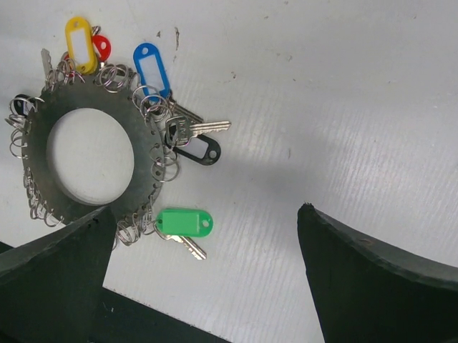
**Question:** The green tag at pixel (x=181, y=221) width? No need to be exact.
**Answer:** Approximately 2 cm.

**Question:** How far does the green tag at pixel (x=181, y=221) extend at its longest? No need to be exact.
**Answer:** 5 cm, roughly.

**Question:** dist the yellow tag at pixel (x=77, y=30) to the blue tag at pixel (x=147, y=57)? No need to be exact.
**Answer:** Best guess: 7 cm.

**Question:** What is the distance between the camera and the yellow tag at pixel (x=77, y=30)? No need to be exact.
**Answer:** About 26 cm.

